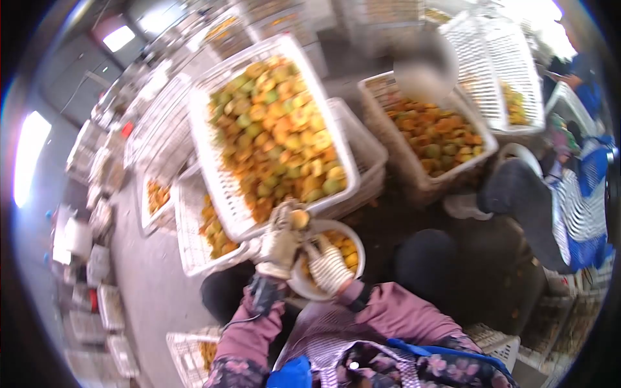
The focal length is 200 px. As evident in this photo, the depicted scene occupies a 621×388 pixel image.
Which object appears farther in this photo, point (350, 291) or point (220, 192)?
point (220, 192)

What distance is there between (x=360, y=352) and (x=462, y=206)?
0.71m

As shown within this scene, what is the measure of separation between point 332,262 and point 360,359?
19.1cm

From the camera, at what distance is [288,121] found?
53.4 cm

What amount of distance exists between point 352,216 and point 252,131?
0.50 metres

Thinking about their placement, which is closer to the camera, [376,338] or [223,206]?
[376,338]

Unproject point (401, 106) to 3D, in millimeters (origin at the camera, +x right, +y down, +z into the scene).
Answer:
(396, -442, 821)

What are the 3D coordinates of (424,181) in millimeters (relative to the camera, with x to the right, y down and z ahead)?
(326, -55, 550)

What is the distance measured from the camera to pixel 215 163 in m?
0.51

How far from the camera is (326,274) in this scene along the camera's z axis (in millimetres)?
350

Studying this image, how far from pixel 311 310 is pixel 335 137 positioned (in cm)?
46.0

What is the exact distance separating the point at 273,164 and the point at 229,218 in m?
0.21

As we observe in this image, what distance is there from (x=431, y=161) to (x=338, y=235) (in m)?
0.42

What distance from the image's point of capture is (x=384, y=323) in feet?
1.00

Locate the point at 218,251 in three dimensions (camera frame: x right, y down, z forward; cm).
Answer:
(-47.5, 24.8, 82.5)

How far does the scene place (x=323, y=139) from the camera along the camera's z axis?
0.52 meters

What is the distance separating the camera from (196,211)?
85.6 centimetres

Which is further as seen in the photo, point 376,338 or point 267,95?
point 267,95

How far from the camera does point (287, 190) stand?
2.099 feet

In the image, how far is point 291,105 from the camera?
499 millimetres

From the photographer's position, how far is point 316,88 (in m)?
0.46
